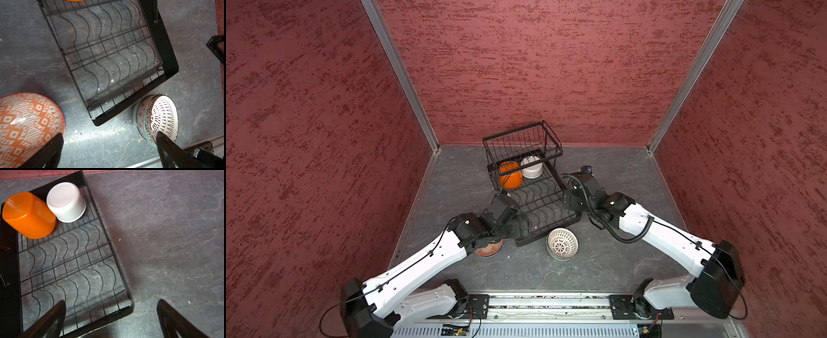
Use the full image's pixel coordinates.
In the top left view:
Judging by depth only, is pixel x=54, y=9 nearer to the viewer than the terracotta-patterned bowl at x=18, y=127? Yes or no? no
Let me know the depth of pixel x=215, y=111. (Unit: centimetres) 46.3 centimetres, roughly.
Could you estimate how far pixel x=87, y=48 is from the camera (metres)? Maybe 0.257 metres.
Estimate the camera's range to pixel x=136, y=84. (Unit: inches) Its depth is about 12.2 inches.
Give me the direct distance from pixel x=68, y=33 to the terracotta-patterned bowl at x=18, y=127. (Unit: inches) About 8.6 inches, straight-line.
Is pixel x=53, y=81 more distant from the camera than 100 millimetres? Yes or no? yes
